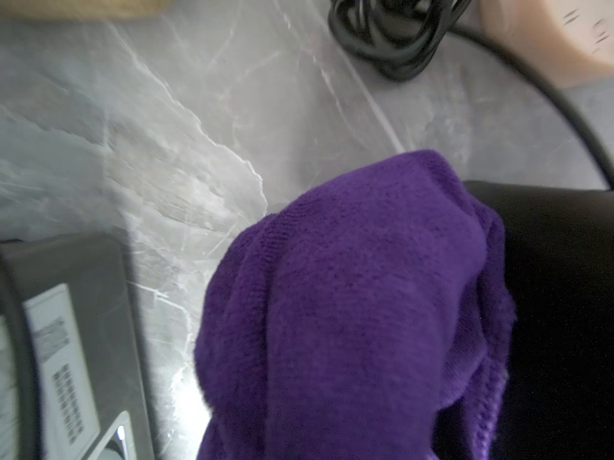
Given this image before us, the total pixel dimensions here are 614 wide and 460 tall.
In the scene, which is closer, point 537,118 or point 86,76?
point 86,76

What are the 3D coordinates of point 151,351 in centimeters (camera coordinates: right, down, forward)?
(-11.3, 8.2, 18.8)

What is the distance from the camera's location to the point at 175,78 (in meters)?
0.159

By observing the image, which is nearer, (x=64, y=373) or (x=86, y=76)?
(x=64, y=373)

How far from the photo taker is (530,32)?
14.4 centimetres

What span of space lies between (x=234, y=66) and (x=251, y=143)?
45 mm

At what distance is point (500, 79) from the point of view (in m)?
0.175

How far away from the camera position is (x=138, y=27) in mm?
152

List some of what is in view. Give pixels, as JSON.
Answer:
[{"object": "purple cloth", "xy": [356, 298]}, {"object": "coiled black cord", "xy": [388, 35]}]

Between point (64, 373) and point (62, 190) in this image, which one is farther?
point (62, 190)

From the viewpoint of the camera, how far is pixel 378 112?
174mm

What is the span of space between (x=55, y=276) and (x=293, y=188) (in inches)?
5.14

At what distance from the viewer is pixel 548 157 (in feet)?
0.621

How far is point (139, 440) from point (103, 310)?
91 millimetres

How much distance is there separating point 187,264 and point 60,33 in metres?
0.148

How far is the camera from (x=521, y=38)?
147 mm

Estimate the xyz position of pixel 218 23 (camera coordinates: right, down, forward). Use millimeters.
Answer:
(-55, -119, 156)

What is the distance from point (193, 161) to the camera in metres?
0.169
